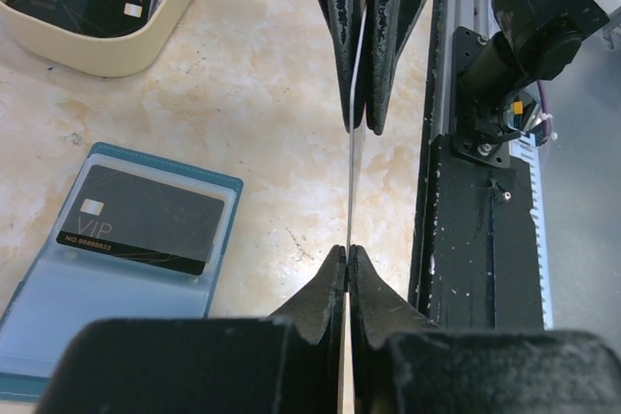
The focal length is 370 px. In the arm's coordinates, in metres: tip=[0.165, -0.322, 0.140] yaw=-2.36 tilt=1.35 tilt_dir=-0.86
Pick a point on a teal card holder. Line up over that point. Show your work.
Teal card holder: pixel (105, 276)
Spot straight below the gripper: (293, 315)
Error right in the image ≈ -0.117 m
Error up in the image ≈ 0.012 m
Image right, in the arm's axes = (cos(yaw), sin(yaw)) = (cos(-2.36), sin(-2.36)) = (-0.710, -0.704)
Image up, in the arm's axes = (-sin(yaw), cos(yaw)) = (0.704, -0.710)
Move = error right · image right + error up · image up = -0.117 · (-0.710, -0.704) + 0.012 · (0.704, -0.710) = (0.092, 0.074) m
Goal = tip + move = (0.165, -0.322) + (0.092, 0.074) = (0.257, -0.248) m
Distance to move = √(0.092² + 0.074²) = 0.118 m
Already lined up (within 0.02 m)? 0.118 ≥ 0.02, so no
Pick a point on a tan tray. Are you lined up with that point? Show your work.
Tan tray: pixel (105, 56)
Spot straight below the gripper: (293, 315)
Error right in the image ≈ -0.151 m
Error up in the image ≈ 0.159 m
Image right, in the arm's axes = (cos(yaw), sin(yaw)) = (cos(-2.36), sin(-2.36)) = (-0.710, -0.704)
Image up, in the arm's axes = (-sin(yaw), cos(yaw)) = (0.704, -0.710)
Move = error right · image right + error up · image up = -0.151 · (-0.710, -0.704) + 0.159 · (0.704, -0.710) = (0.219, -0.007) m
Goal = tip + move = (0.165, -0.322) + (0.219, -0.007) = (0.384, -0.329) m
Distance to move = √(0.219² + (-0.007)²) = 0.219 m
Lined up (within 0.02 m)? 0.219 ≥ 0.02, so no
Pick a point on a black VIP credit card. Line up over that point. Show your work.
Black VIP credit card: pixel (140, 226)
Spot straight below the gripper: (293, 315)
Error right in the image ≈ -0.104 m
Error up in the image ≈ 0.044 m
Image right, in the arm's axes = (cos(yaw), sin(yaw)) = (cos(-2.36), sin(-2.36)) = (-0.710, -0.704)
Image up, in the arm's axes = (-sin(yaw), cos(yaw)) = (0.704, -0.710)
Move = error right · image right + error up · image up = -0.104 · (-0.710, -0.704) + 0.044 · (0.704, -0.710) = (0.105, 0.042) m
Goal = tip + move = (0.165, -0.322) + (0.105, 0.042) = (0.270, -0.280) m
Distance to move = √(0.105² + 0.042²) = 0.113 m
Already lined up (within 0.02 m)? 0.113 ≥ 0.02, so no
